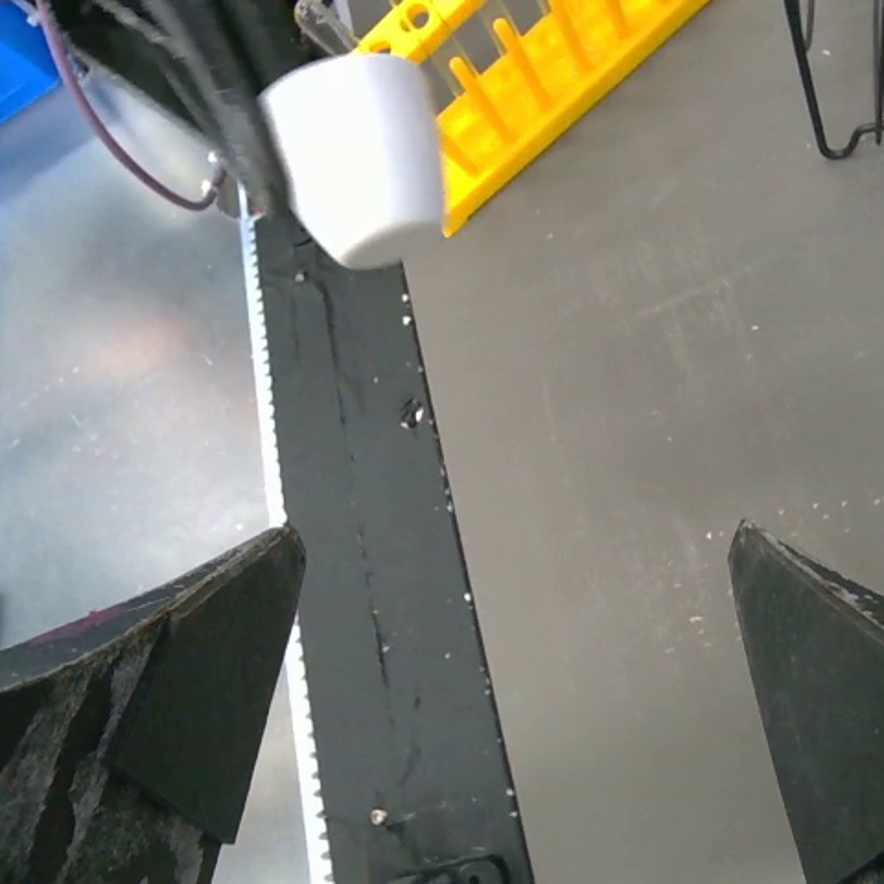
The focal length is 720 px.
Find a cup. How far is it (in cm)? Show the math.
Location: (352, 118)
Edges: (289, 181), (438, 137)
Span in the image = sqrt((438 - 289)^2 + (181 - 137)^2) = 155 px
Actual span: about 3.6 cm
Depth = focal length * actual span / span in the image = 720 * 3.6 / 155 = 16.7 cm
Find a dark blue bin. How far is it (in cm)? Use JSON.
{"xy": [0, 69], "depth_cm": 70.7}
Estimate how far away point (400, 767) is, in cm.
38.8
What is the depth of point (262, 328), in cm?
51.9
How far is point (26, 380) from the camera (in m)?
0.617
